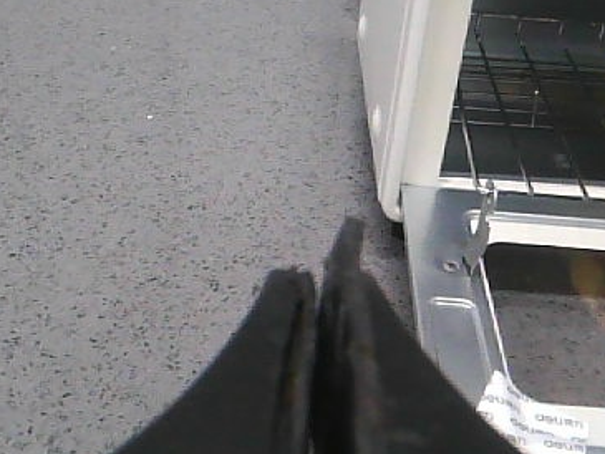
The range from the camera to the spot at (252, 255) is 0.403 m.
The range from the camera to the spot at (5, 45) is 0.569 m.
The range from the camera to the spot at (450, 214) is 0.371 m.
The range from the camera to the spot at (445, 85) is 0.360 m.
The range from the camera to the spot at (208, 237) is 0.413 m.
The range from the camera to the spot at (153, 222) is 0.420 m.
